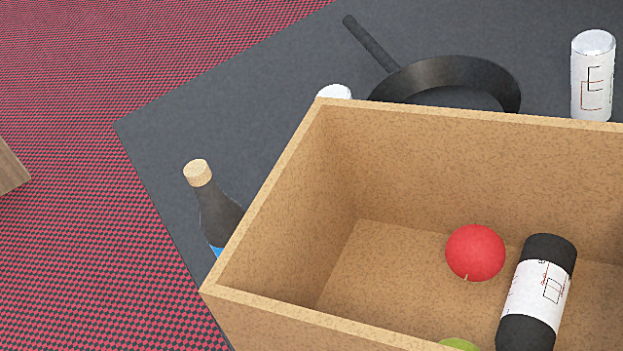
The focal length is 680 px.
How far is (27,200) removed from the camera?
93.37 inches

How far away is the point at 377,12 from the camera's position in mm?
1349

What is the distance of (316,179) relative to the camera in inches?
33.67

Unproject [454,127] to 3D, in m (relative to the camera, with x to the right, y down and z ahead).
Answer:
(0.159, -0.054, 0.777)

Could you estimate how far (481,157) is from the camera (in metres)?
0.795

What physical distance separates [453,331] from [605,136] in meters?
0.286

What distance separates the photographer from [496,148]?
0.775 metres

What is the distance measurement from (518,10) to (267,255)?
0.731m

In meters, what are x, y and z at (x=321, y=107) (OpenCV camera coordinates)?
(0.012, -0.083, 0.840)

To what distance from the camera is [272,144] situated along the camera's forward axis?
1.155 m

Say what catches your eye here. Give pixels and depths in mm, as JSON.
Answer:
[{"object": "bottle", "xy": [535, 301], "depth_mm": 762}, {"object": "can", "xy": [592, 75], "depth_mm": 935}]

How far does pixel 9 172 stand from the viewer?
94.02 inches

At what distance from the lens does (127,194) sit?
2.254 metres

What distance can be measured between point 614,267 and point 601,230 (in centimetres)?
6.3
